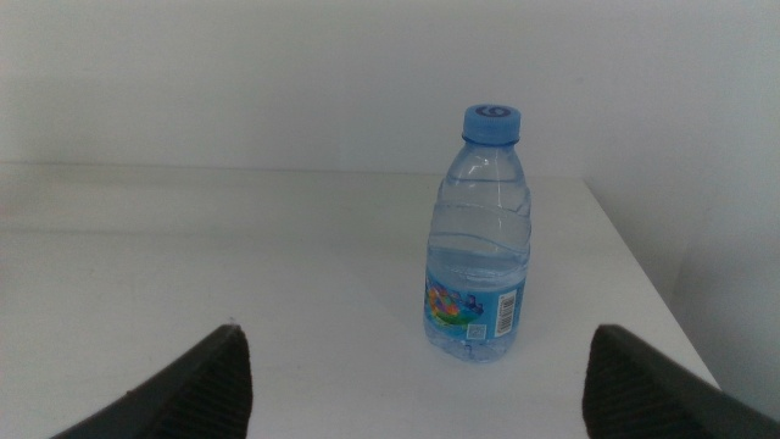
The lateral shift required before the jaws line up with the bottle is 46 mm to the right.
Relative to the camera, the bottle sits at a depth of 325 mm.
